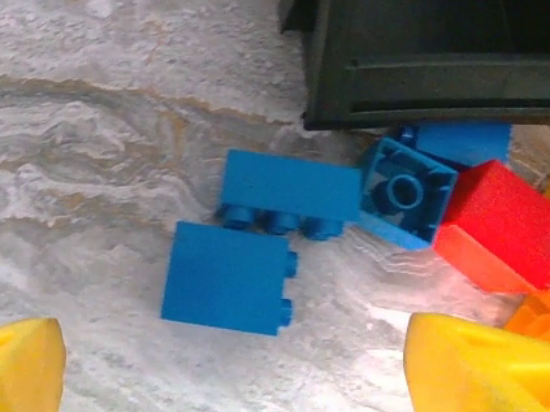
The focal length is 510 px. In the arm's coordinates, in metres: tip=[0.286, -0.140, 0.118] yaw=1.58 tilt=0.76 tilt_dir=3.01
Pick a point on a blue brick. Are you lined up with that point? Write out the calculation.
Blue brick: at (225, 278)
Going straight down, the gripper lands at: (202, 332)
Gap right in the picture ~ 0.007 m
Gap up in the picture ~ 0.017 m
Picture right, in the arm's axes = (cos(yaw), sin(yaw)) = (cos(1.58), sin(1.58)) = (-0.009, 1.000)
Picture up, in the arm's axes = (-sin(yaw), cos(yaw)) = (-1.000, -0.009)
Move = gap right * picture right + gap up * picture up = 0.007 * (-0.009, 1.000) + 0.017 * (-1.000, -0.009) = (-0.017, 0.007) m
Target = tip + move = (0.286, -0.140) + (-0.017, 0.007) = (0.269, -0.133) m
Distance to move = sqrt((-0.017)**2 + 0.007**2) = 0.018 m
Lined up (within 0.02 m)? 0.018 < 0.02, so yes
